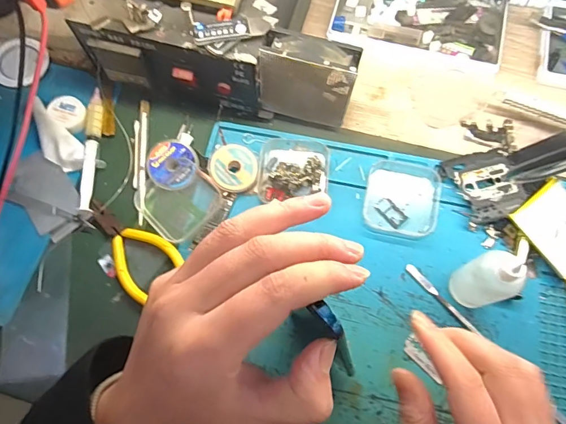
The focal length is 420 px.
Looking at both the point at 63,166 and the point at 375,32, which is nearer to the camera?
the point at 63,166

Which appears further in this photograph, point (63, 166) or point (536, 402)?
point (63, 166)

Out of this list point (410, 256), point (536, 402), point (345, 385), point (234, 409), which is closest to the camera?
point (234, 409)

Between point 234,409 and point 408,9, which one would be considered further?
point 408,9

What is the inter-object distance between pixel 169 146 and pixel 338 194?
16.1 cm

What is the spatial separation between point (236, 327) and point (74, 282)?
251 millimetres

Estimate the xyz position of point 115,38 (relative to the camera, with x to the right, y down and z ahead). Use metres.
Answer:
(-0.142, -0.148, 0.360)

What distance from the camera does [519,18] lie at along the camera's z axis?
0.449m

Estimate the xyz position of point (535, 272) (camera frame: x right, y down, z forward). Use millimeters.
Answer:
(218, 52, 365)

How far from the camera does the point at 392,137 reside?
41.5cm

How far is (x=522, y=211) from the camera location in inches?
14.22

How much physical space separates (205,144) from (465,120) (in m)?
0.257

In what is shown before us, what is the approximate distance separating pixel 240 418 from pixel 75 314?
0.770 ft

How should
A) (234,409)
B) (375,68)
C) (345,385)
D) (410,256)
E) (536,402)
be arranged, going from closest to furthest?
1. (234,409)
2. (536,402)
3. (345,385)
4. (410,256)
5. (375,68)

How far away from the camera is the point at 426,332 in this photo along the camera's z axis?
24.7 centimetres

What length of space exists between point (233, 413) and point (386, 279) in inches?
8.48

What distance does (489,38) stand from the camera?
44.9 centimetres

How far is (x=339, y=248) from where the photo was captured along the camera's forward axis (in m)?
0.204

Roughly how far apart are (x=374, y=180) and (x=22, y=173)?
324 millimetres

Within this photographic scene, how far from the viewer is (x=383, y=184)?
1.262ft

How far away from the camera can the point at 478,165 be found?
0.386 metres

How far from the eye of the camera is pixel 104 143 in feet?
1.340

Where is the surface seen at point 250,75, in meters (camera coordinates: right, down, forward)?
(-0.027, -0.115, 0.356)
